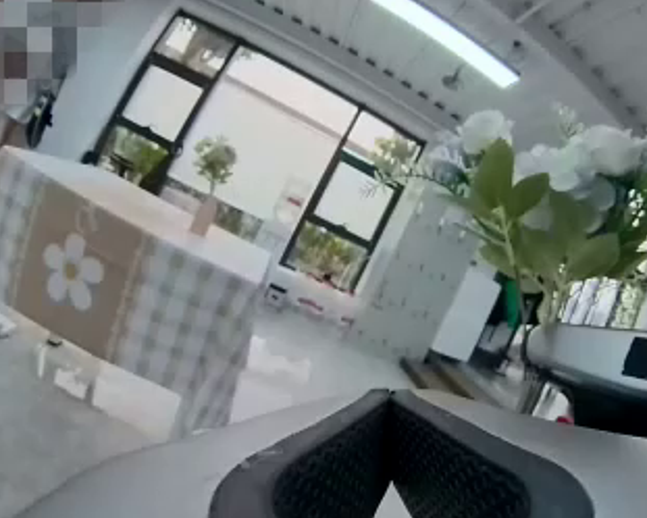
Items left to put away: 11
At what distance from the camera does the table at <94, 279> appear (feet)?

It's roughly 2.3 feet from the lens.

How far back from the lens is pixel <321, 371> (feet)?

I'd estimate 7.8 feet.

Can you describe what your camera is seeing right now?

I see a tilted view of a bright room with large dark-framed windows, a table covered by a checked cloth with a flower design, a small potted plant, and white flowers with green leaves on the right, with dark gripper jaws at the bottom.

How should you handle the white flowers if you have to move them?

Gently, without crushing the petals or leaves.

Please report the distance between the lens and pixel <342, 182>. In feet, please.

I'd say 12.0 feet.

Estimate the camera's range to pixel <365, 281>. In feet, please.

12.4 feet or so.

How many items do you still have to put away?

11 items.

